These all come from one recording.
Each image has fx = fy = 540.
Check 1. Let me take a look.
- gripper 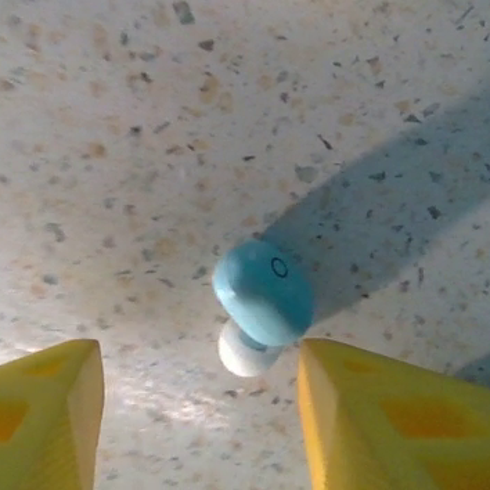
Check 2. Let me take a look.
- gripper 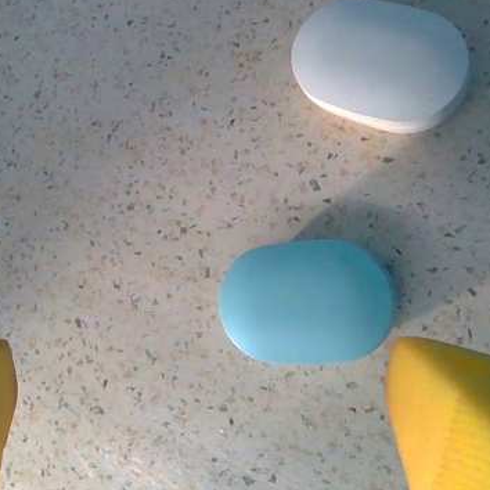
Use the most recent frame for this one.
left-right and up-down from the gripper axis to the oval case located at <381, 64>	6.1 cm to the right / 2.3 cm up
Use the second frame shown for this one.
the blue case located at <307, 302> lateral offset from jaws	3.6 cm to the right
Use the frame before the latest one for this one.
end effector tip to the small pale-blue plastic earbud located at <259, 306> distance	1.7 cm
